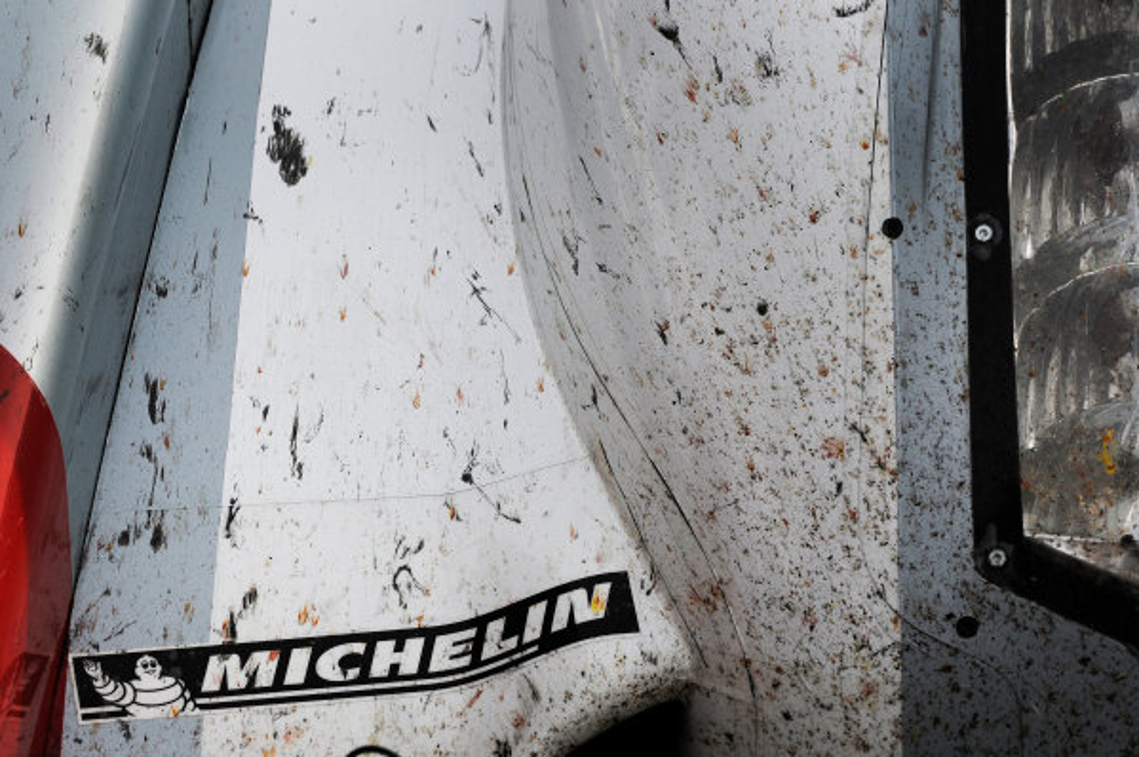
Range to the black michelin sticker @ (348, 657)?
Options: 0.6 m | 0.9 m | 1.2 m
1.2 m
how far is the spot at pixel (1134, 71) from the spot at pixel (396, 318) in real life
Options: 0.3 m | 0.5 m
0.5 m
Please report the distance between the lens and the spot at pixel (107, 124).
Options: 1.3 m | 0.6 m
1.3 m
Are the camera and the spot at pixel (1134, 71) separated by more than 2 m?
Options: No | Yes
No
